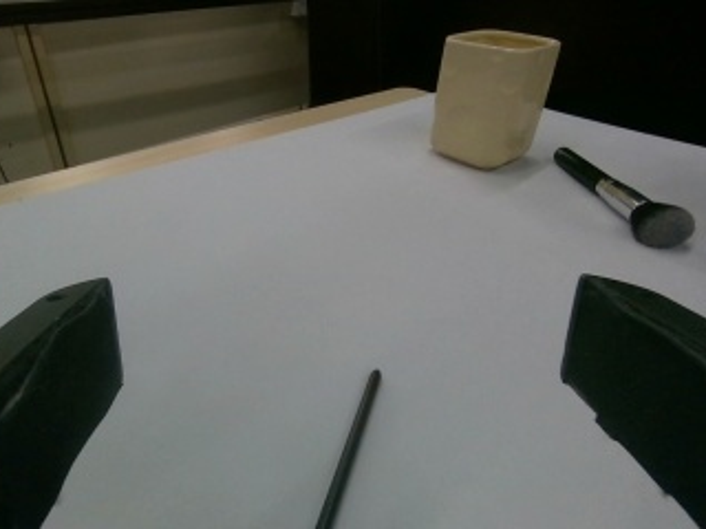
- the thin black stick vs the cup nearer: The thin black stick
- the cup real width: 9.5 cm
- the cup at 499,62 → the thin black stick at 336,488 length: 36.2 cm
